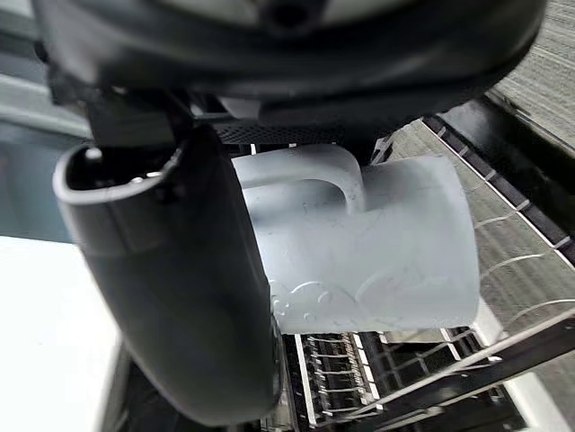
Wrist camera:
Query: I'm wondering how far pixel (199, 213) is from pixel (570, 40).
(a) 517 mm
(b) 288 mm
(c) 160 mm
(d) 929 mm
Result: d
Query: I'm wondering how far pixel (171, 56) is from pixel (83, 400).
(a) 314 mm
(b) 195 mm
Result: a
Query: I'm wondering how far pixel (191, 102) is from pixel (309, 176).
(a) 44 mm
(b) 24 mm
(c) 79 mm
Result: a
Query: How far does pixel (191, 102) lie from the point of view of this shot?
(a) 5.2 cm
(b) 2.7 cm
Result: a
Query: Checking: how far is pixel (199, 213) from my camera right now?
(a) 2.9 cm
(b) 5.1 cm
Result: b
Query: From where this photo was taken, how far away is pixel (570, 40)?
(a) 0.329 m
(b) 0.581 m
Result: b
